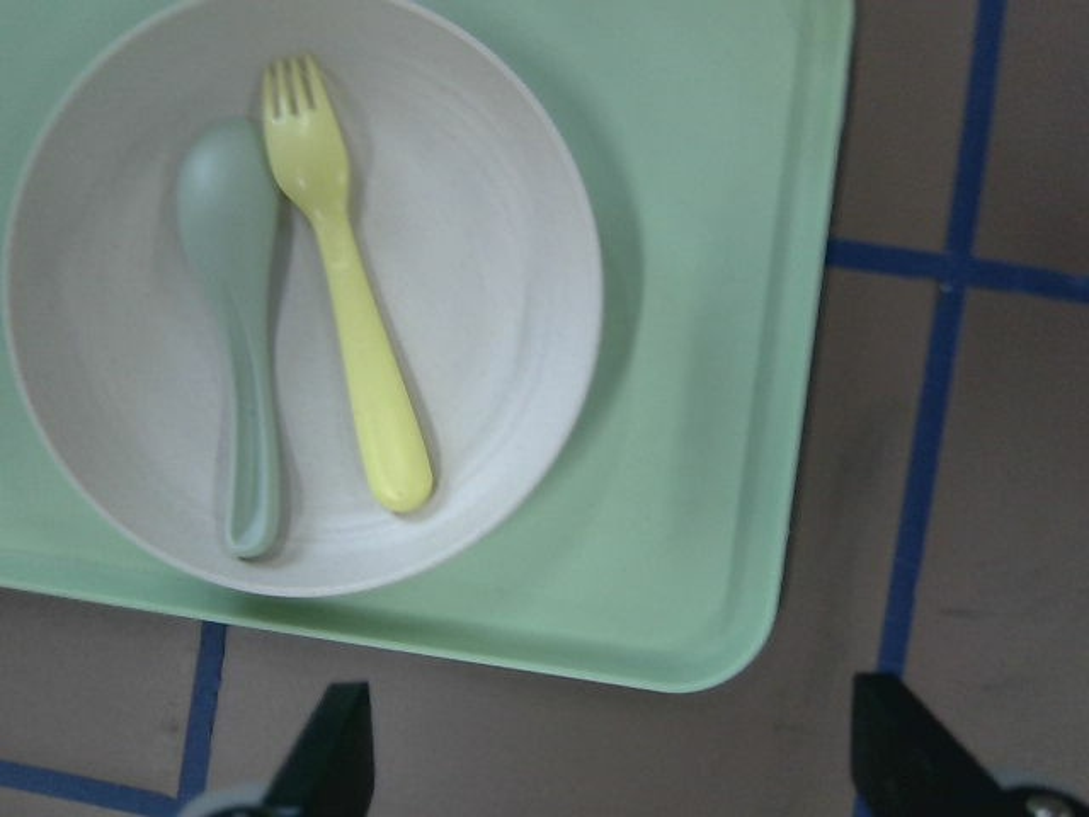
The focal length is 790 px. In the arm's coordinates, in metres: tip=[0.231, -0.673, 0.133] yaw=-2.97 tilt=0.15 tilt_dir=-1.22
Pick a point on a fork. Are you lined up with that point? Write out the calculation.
Fork: at (358, 341)
Spot straight below the gripper: (594, 586)
Gap right in the image ~ -0.079 m
Gap up in the image ~ 0.088 m
Image right, in the arm's axes = (cos(yaw), sin(yaw)) = (cos(-2.97), sin(-2.97)) = (-0.985, -0.171)
Image up, in the arm's axes = (-sin(yaw), cos(yaw)) = (0.171, -0.985)
Move = gap right * image right + gap up * image up = -0.079 * (-0.985, -0.171) + 0.088 * (0.171, -0.985) = (0.093, -0.073) m
New position = tip + move = (0.231, -0.673) + (0.093, -0.073) = (0.324, -0.746) m
Distance to move = sqrt(0.093**2 + (-0.073)**2) = 0.118 m
Lined up (within 0.02 m)? 0.118 >= 0.02, so no
